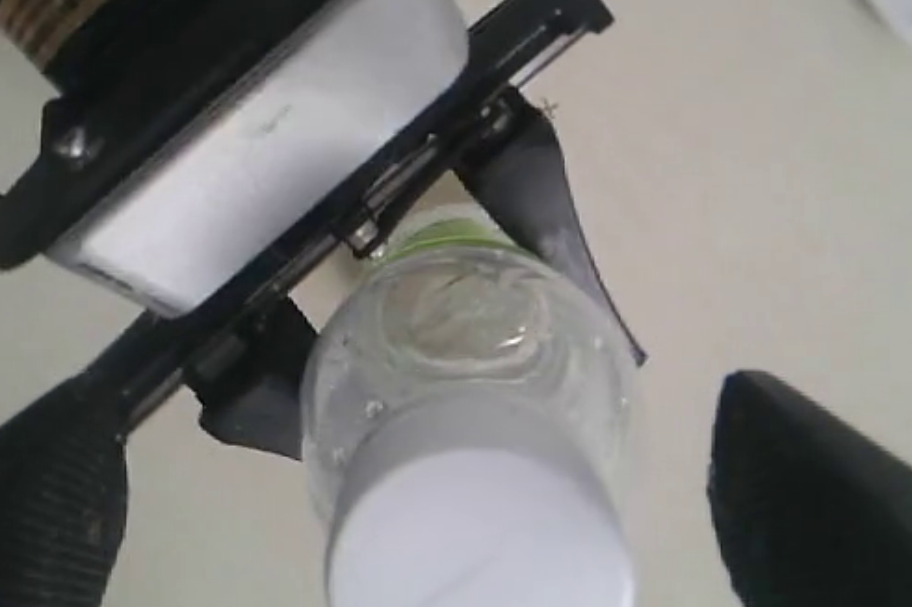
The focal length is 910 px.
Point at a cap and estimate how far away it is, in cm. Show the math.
Position in the image: (478, 555)
Endpoints: (333, 530), (621, 530)
Span in pixels = 621 − 333 = 288 px
Real span ≈ 3.7 cm
Distance = focal length × real span / span in pixels = 910 × 3.7 / 288 = 11.7 cm
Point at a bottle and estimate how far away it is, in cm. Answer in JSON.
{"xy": [465, 388], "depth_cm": 13.7}
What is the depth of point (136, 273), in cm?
13.9
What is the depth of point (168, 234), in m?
0.138
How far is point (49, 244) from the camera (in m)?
0.137
